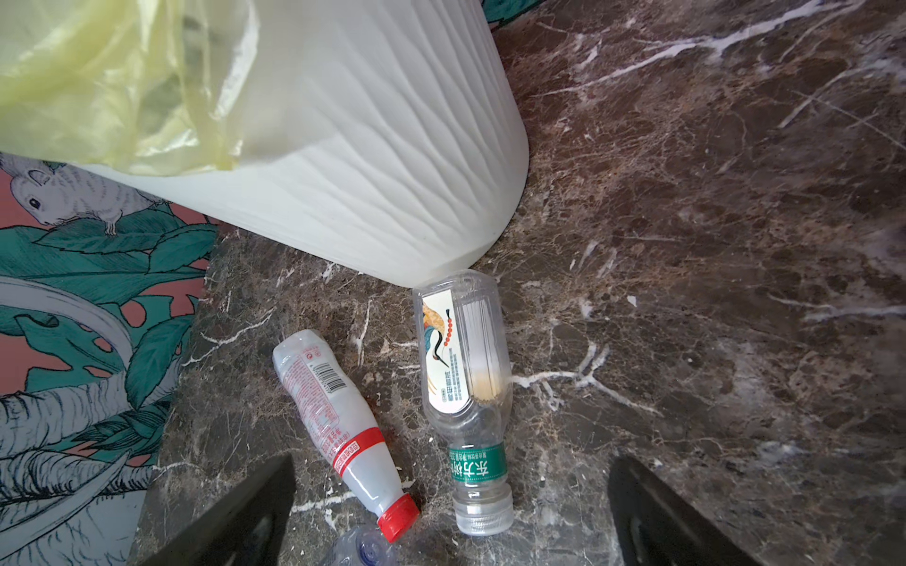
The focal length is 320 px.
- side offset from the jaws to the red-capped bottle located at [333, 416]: 4.0 in to the left
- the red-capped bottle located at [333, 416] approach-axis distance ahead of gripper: 5.5 in
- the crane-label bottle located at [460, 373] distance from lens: 8.3 in
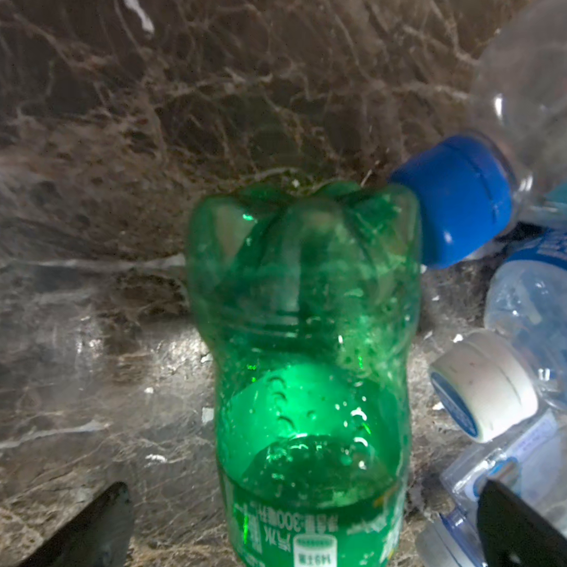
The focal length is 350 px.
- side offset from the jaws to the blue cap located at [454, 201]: 1.5 in to the right
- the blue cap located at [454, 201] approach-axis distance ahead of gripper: 1.1 in
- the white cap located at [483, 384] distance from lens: 4.5 in
